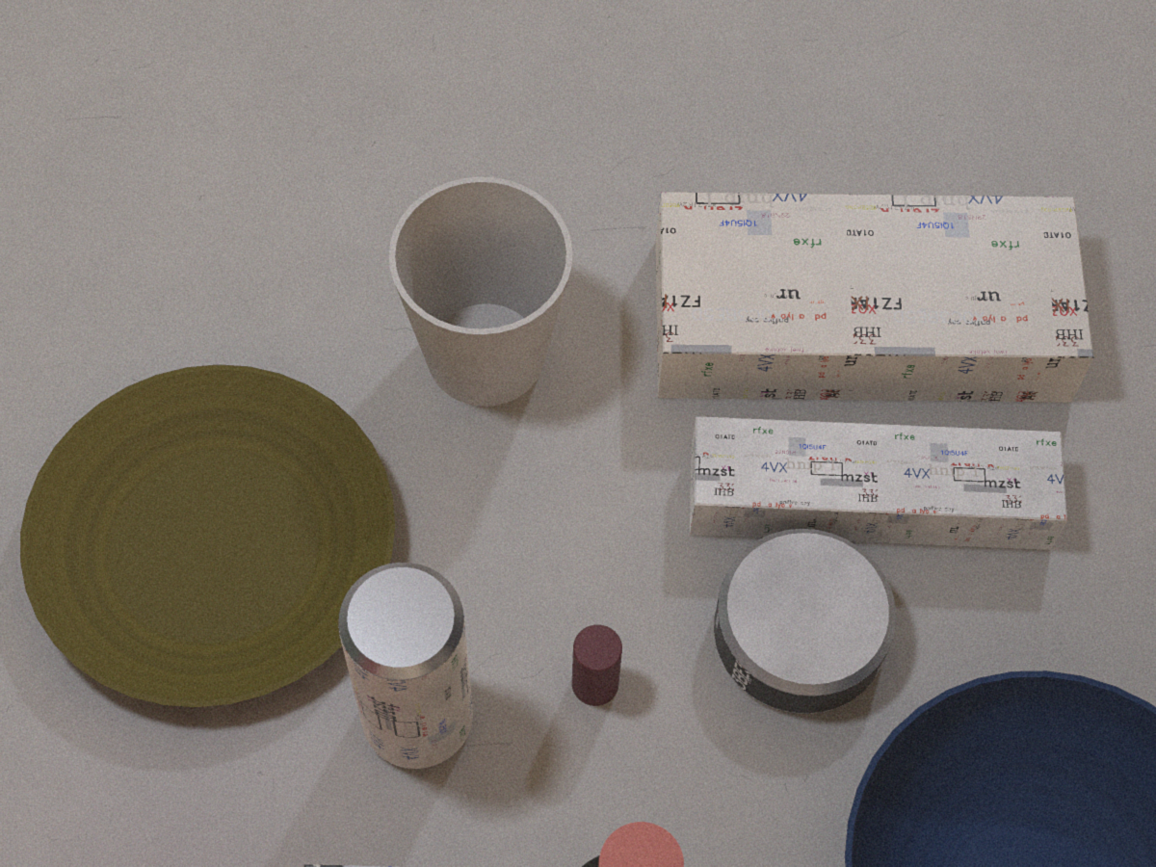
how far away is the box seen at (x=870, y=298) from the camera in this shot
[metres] Approx. 1.040 m
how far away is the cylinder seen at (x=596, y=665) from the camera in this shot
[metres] Approx. 0.951 m
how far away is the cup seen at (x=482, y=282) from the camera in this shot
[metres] Approx. 1.073 m
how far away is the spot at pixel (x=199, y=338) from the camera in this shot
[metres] Approx. 1.081 m
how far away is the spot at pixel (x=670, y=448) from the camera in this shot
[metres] Approx. 1.057 m
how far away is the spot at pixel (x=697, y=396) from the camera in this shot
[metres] Approx. 1.067 m
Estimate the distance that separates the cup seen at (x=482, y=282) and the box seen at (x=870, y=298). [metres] Approx. 0.200 m
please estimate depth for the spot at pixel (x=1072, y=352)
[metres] Approx. 1.029 m
